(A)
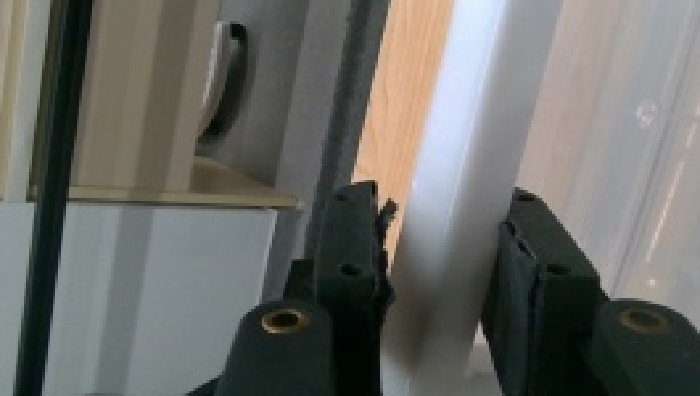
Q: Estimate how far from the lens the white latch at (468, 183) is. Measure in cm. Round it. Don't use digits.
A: nine centimetres
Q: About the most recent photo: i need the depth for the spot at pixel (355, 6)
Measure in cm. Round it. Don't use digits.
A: one hundred forty-eight centimetres
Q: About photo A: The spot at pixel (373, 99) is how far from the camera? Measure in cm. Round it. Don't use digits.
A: forty-nine centimetres
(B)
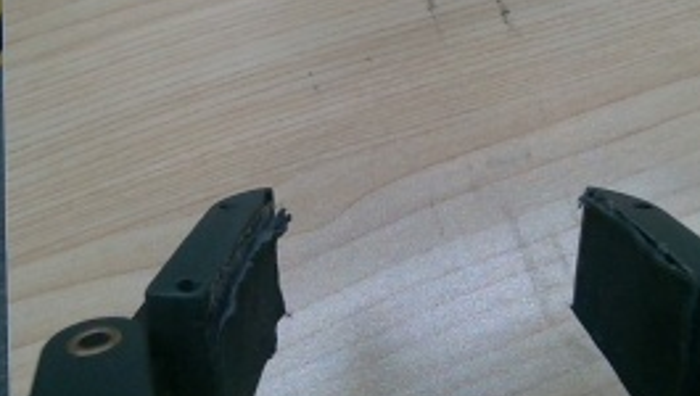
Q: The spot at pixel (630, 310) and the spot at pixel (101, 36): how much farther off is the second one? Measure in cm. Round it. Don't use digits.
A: twelve centimetres
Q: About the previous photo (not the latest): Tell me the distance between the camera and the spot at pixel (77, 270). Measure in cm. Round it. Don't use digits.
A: one hundred thirty-one centimetres
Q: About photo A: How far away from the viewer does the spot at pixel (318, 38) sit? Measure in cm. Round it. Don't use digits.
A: one hundred sixty centimetres
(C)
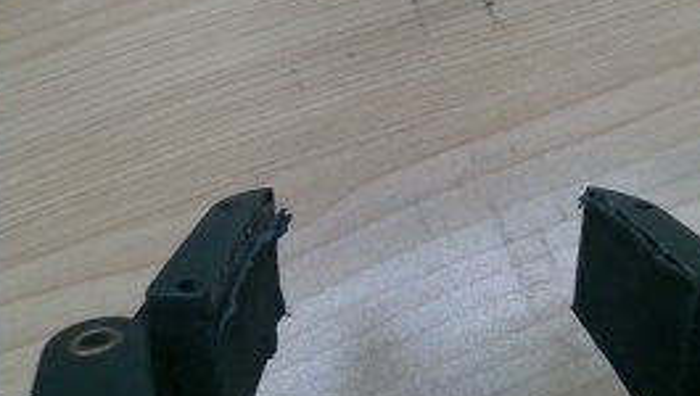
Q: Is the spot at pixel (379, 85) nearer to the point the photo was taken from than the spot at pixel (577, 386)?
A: nope
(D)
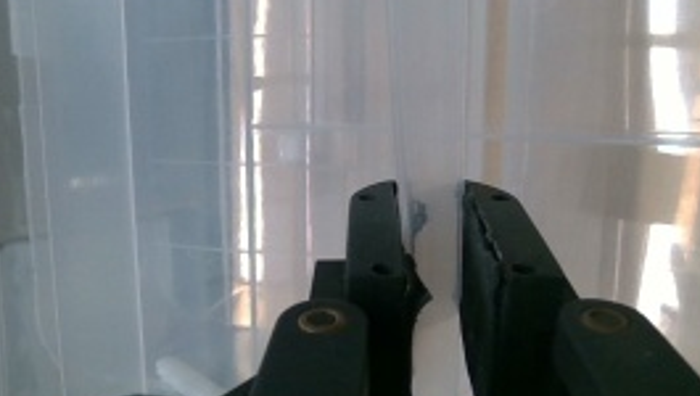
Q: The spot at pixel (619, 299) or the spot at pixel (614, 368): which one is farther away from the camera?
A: the spot at pixel (619, 299)
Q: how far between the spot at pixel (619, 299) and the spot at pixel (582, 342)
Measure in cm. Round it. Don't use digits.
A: twenty-two centimetres
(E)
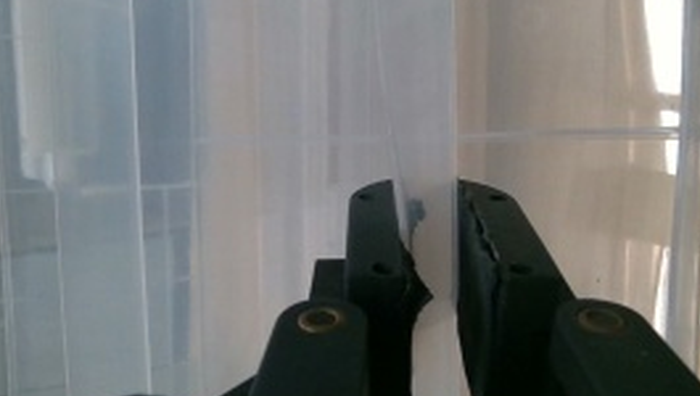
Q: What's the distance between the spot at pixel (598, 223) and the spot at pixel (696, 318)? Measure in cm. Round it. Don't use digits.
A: six centimetres
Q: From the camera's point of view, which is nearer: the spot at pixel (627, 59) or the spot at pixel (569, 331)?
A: the spot at pixel (569, 331)
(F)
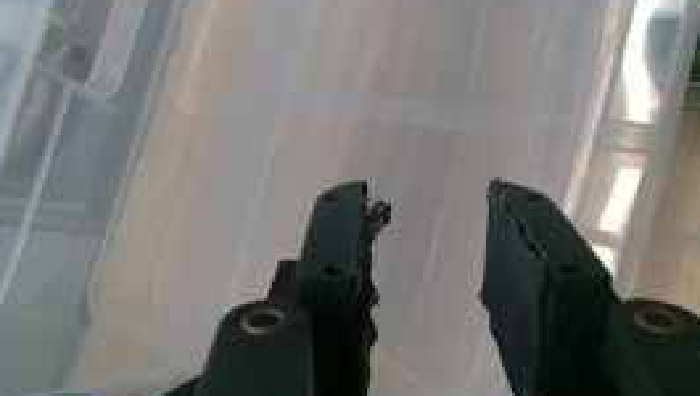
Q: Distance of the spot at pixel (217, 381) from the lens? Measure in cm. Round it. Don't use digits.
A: six centimetres
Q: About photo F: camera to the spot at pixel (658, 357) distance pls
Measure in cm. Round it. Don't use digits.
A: six centimetres
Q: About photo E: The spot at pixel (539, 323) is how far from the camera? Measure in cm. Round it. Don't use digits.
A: eight centimetres
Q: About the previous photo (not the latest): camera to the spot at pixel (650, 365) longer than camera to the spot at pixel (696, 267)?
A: nope
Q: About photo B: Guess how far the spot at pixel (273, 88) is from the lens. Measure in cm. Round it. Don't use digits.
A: eighteen centimetres
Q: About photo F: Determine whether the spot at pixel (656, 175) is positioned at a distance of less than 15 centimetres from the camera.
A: nope
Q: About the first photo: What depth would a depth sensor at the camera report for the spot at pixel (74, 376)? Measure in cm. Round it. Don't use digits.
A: one hundred thirty-seven centimetres
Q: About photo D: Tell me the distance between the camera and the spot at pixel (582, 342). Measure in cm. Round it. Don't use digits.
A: seven centimetres
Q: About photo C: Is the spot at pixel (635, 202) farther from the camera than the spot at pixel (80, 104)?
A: nope
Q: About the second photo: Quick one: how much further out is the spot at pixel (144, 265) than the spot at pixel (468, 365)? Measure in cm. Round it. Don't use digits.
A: three centimetres
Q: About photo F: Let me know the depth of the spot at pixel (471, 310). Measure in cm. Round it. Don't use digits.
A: thirty-one centimetres
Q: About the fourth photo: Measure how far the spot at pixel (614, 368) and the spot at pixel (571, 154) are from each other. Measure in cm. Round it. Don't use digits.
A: twenty-two centimetres
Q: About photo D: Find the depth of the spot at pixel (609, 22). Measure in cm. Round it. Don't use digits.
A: twenty-five centimetres
